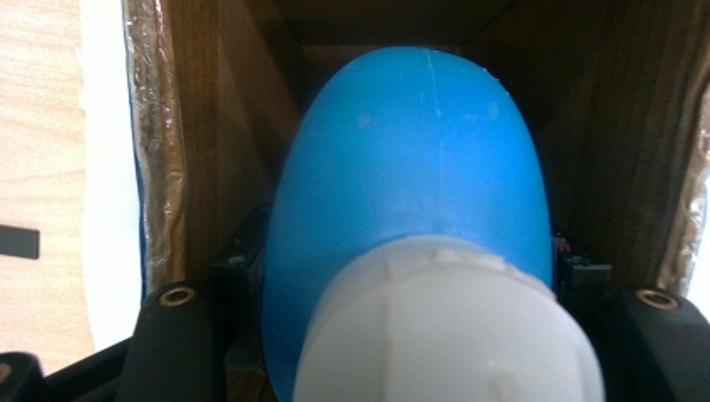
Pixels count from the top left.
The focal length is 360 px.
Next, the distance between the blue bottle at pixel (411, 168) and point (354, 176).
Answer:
1.1 centimeters.
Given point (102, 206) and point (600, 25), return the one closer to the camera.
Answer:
Point (600, 25).
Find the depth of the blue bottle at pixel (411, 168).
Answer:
7.2 centimeters.
